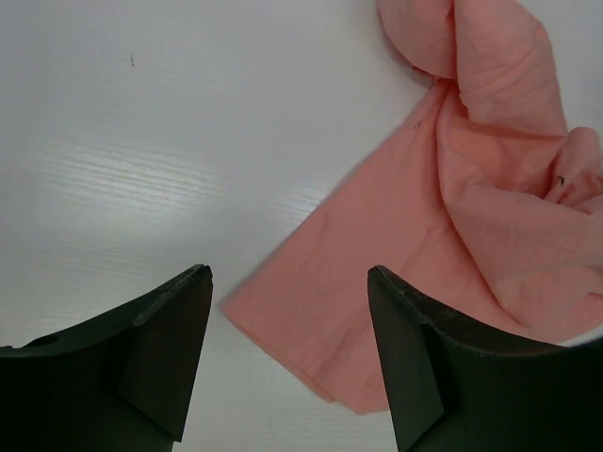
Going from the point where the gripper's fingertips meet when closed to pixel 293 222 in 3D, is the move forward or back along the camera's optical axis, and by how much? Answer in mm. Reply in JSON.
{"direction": "forward", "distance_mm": 152}

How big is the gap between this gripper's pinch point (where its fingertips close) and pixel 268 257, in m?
0.15

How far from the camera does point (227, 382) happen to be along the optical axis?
0.958 feet

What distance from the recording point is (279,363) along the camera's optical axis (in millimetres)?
303

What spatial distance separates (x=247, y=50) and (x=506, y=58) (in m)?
0.19

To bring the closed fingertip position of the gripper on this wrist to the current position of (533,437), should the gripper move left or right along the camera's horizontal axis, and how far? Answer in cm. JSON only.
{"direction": "right", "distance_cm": 3.7}

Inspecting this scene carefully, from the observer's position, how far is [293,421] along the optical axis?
308 mm

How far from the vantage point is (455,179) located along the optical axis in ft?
1.05

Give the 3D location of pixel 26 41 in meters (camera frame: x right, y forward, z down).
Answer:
(-0.188, 0.248, -0.129)

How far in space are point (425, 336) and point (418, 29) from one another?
10.75 inches

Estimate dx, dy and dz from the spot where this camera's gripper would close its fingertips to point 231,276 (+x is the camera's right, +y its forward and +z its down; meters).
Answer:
(-0.051, 0.140, 0.019)

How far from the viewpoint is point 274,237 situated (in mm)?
298

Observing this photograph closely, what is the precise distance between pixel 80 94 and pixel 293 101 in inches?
6.10

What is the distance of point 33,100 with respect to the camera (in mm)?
250

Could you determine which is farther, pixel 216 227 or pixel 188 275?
pixel 216 227

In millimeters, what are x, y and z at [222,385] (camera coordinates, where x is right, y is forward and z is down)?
(-65, 291, 123)

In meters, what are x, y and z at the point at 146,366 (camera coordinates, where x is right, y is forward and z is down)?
(-0.038, 0.089, 0.033)

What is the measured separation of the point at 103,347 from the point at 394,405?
83 mm

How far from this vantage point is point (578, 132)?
33.1 cm

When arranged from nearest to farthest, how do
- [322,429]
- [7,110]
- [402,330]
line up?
[402,330]
[7,110]
[322,429]

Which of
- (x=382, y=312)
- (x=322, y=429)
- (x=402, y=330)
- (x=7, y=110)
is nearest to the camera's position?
(x=402, y=330)

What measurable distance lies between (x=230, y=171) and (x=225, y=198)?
2.1 cm

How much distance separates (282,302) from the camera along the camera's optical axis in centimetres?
29.9

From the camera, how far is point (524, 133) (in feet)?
1.02

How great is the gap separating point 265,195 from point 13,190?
0.569 feet

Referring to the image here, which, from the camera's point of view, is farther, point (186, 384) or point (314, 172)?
point (314, 172)

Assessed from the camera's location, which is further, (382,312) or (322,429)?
(322,429)
